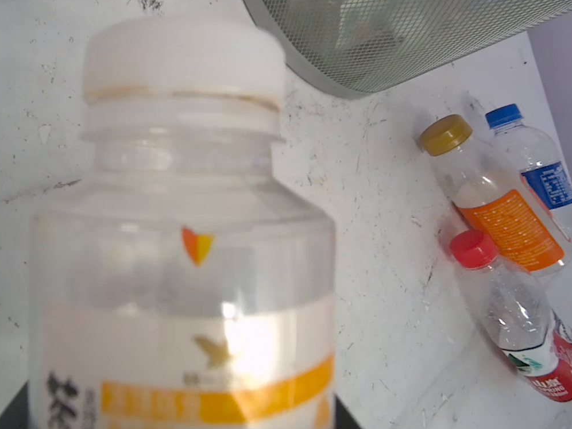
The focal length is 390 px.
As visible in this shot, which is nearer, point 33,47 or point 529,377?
point 33,47

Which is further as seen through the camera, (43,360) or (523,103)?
(523,103)

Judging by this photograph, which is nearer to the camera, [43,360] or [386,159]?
[43,360]

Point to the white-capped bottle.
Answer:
[183,305]

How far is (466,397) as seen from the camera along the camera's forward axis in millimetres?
405

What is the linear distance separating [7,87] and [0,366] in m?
0.132

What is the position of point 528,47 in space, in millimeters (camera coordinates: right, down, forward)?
(393, -270, 772)

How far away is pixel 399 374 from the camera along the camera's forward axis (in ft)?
1.147

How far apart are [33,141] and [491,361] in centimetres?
44.1

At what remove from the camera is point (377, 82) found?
0.358m

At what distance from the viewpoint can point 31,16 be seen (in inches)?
7.37

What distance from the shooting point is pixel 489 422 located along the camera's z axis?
419 mm

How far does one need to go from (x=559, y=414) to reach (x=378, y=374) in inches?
10.89

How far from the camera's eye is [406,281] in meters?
0.382

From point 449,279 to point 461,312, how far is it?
0.028 m

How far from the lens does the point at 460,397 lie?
39.8 centimetres

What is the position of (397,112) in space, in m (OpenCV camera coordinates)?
(0.108, -0.100, 0.438)

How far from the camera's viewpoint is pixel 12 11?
0.180 m
